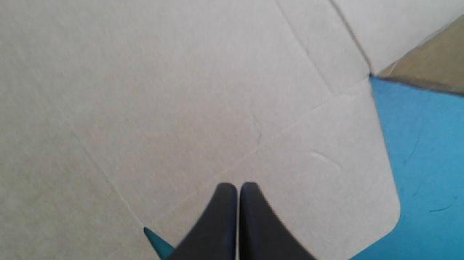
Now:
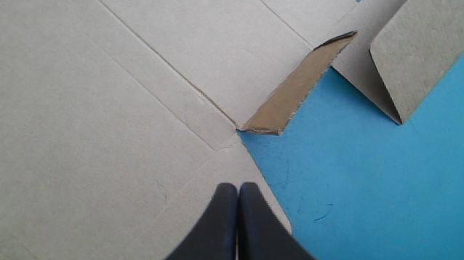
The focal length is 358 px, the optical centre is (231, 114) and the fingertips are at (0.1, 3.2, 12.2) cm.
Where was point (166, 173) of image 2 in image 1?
[267, 108]
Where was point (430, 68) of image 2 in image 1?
out of view
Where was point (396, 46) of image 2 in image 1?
out of view
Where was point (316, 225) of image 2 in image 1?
[430, 217]
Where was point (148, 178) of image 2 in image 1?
[244, 108]
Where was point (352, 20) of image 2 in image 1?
out of view
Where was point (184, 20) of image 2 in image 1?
out of view
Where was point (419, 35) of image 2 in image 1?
out of view
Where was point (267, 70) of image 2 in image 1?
out of view
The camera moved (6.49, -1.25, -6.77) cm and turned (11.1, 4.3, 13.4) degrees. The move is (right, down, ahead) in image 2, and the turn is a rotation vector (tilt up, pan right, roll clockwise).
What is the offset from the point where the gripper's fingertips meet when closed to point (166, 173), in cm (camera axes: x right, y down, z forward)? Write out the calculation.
Same point in image 1: (267, 108)
Lens distortion: small
Without the rotation = (267, 108) rotated by (-11.1, -4.3, -13.4) degrees = (246, 172)
Shift in x = 246 - 166 = 80 px
Pixels from centre = 246 - 231 = 15 px
Depth = (focal length × move right - pixels from centre × move ahead) / shift = (358 × 6.49 - 15 × (-6.77)) / 80 = (2323.42 - (-101.55)) / 80 = 2424.97 / 80 = 30.3 cm
Right of the camera = (x - centre x) × depth / focal length = (166 - 231) × 30.3 / 358 = -5.5 cm
Down from the camera = (y - centre y) × depth / focal length = (173 - 114) × 30.3 / 358 = 5.0 cm
Offset = (right, down, depth) - fingertips = (-5.5, 5.0, 30.3) - (0.1, 3.2, 12.2) = (-5.6, 1.8, 18.1) cm
Between the fingers? no
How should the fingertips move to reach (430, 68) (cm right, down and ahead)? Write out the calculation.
Same point in image 1: out of view, so can't triangulate
Depth by eye ≈ 31.4 cm
Right of the camera ≈ 17.2 cm
Down from the camera ≈ -4.0 cm
Offset = (right, down, depth) - fingertips = (17.2, -4.0, 31.4) - (0.1, 3.2, 12.2) = (17.1, -7.2, 19.2) cm
Between the fingers? no
